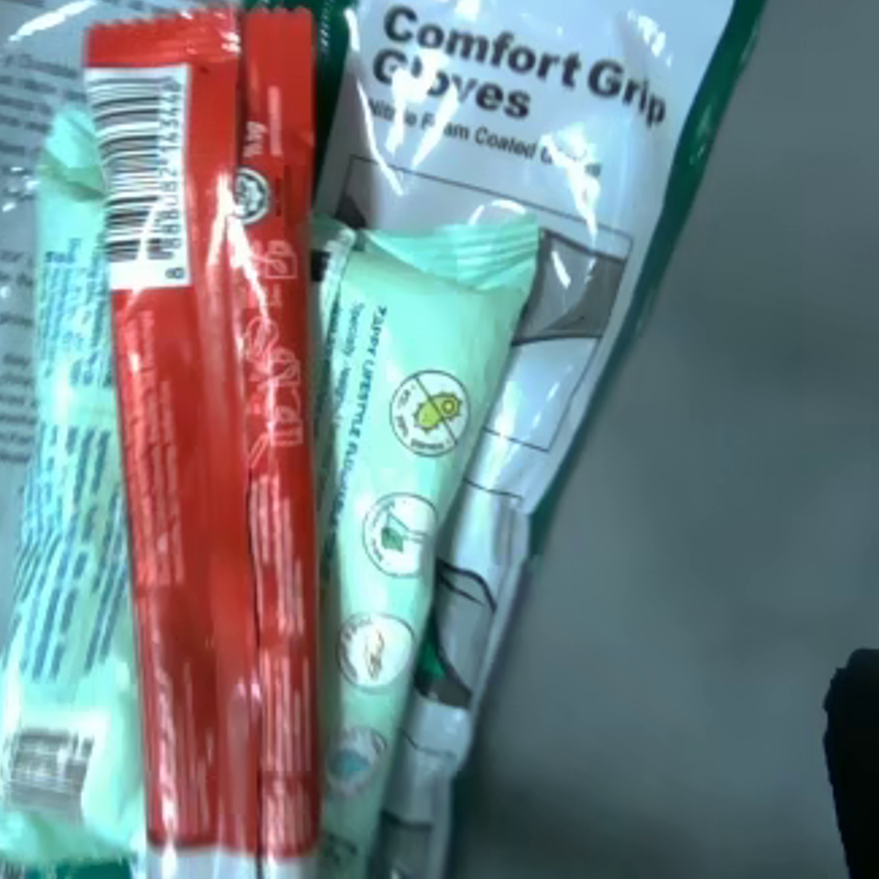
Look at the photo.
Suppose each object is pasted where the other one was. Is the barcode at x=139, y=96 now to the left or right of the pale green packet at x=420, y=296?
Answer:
right
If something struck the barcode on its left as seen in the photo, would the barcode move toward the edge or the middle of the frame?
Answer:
the middle
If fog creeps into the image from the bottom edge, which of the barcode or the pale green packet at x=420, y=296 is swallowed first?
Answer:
the pale green packet
